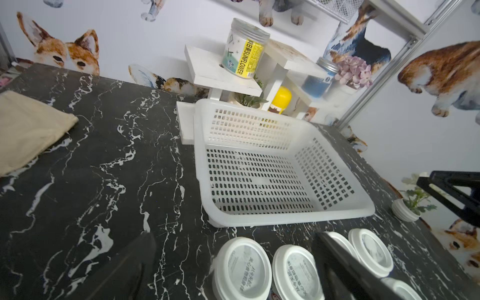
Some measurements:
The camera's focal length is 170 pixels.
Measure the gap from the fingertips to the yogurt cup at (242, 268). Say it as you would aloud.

fourteen centimetres

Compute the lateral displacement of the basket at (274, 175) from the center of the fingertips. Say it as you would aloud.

right ten centimetres

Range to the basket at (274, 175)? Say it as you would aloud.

forty-three centimetres

